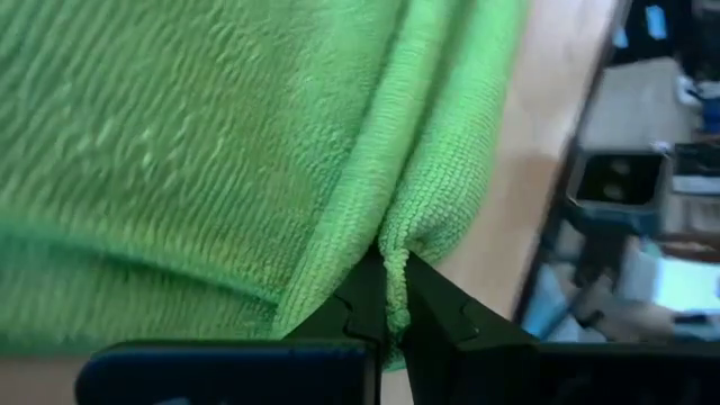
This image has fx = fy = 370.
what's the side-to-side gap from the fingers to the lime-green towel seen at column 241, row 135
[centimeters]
left: 4.1
